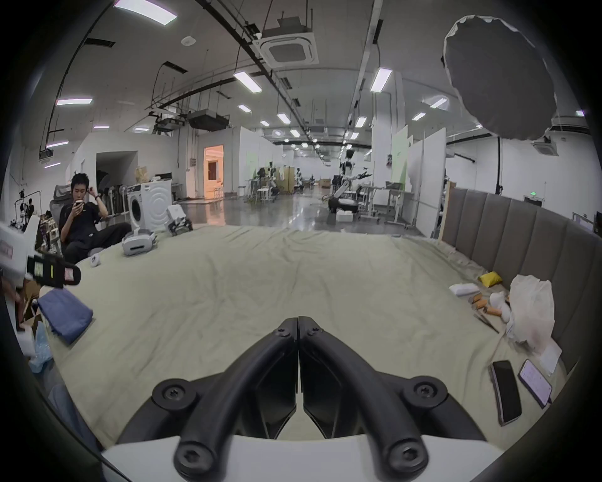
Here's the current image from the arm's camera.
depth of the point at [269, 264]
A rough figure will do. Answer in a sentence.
The point at [269, 264] has a depth from the camera of 2ft.
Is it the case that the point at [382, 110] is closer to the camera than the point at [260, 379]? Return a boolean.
false
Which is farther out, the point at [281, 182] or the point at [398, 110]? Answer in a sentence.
Between the point at [281, 182] and the point at [398, 110], the greater distance from the camera belongs to the point at [281, 182].
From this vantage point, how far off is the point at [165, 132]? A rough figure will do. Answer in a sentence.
Looking through the camera, the point at [165, 132] is about 17ft away.
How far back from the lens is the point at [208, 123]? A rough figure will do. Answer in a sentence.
From the viewpoint of this photo, the point at [208, 123] is 17ft away.
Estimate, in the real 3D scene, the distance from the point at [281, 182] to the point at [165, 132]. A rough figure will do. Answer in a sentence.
Taking depth into account, the point at [281, 182] and the point at [165, 132] are 18ft apart.
